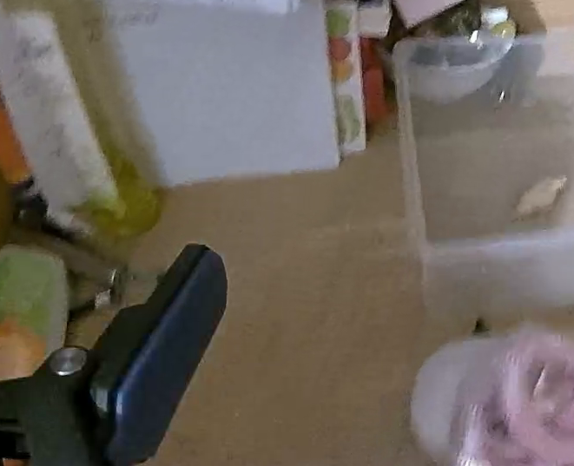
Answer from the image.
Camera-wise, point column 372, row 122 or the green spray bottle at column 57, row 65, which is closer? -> The green spray bottle at column 57, row 65, it seems.
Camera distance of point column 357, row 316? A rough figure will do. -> About 283 millimeters.
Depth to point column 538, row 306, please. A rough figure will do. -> Its depth is about 257 millimeters.
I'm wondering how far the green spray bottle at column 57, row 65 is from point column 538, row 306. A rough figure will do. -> Best guess: 274 millimeters.
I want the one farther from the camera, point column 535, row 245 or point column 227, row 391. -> Point column 227, row 391 is the more distant one.
